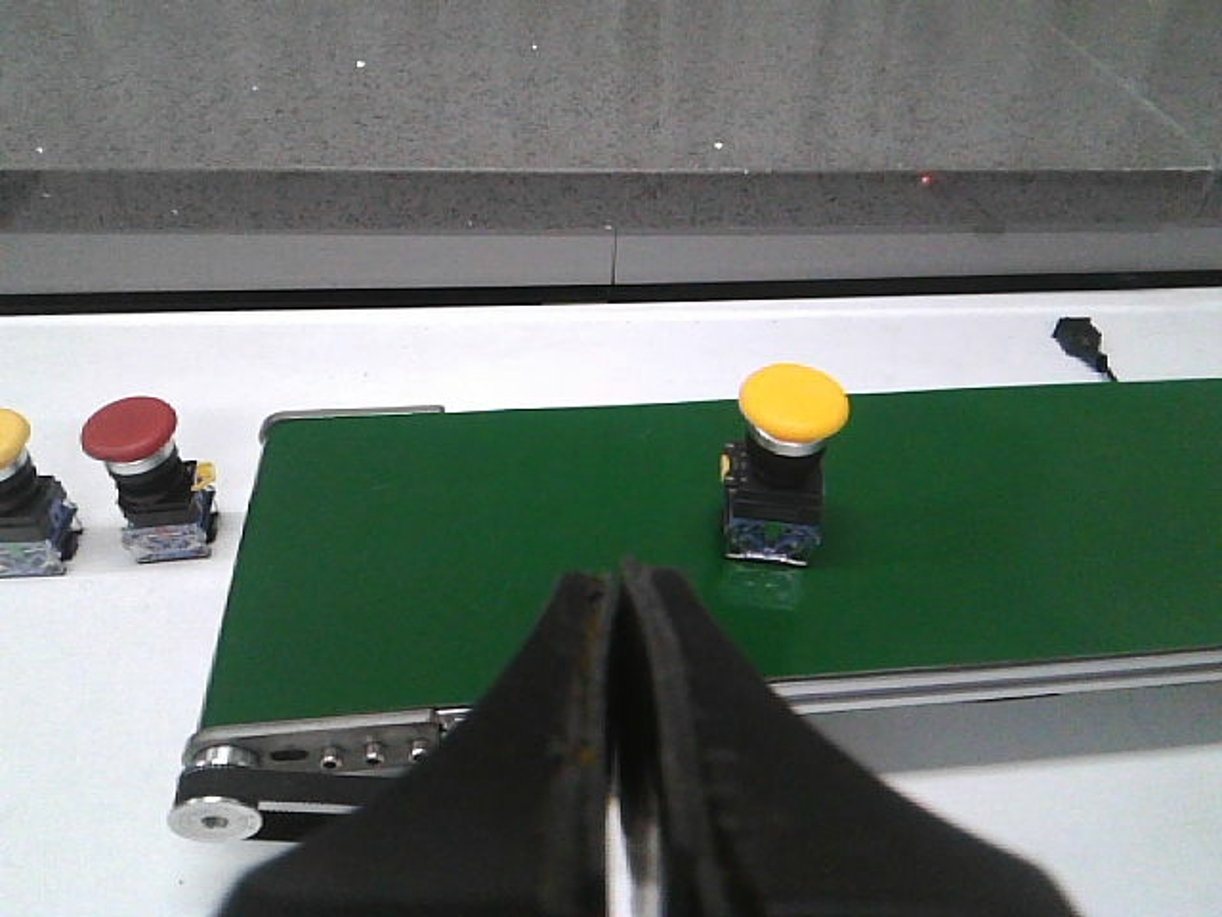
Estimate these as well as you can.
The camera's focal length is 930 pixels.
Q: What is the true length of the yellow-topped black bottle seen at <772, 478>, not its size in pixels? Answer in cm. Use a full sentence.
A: Measured along its longest side, the yellow-topped black bottle seen at <772, 478> is about 7.6 cm.
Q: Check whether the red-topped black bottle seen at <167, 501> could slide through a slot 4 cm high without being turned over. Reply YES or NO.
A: NO
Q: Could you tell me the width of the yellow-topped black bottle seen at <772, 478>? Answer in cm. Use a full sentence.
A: To fit around the yellow-topped black bottle seen at <772, 478>, the fingers should spread 3.8 cm.
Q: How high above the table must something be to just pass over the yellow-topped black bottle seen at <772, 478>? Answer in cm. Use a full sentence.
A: The top of the yellow-topped black bottle seen at <772, 478> is 13.3 cm above the table.
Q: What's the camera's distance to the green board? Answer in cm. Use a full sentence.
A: The depth of the green board is 36.0 cm.
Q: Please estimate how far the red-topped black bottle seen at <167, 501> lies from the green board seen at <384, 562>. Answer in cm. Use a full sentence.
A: Taking depth into account, the red-topped black bottle seen at <167, 501> and the green board seen at <384, 562> are 12.8 cm apart.
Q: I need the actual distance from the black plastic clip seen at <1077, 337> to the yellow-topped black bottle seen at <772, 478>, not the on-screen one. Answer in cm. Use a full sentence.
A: distance from the black plastic clip seen at <1077, 337> to the yellow-topped black bottle seen at <772, 478> is roughly 34.1 cm
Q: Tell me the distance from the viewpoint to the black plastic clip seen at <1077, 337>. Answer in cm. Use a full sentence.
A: The distance between the lens and the black plastic clip seen at <1077, 337> is 58.9 cm.
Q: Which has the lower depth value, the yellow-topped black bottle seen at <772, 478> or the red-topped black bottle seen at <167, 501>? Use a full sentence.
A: Of the yellow-topped black bottle seen at <772, 478> and the red-topped black bottle seen at <167, 501>, nearest the camera position is the yellow-topped black bottle.
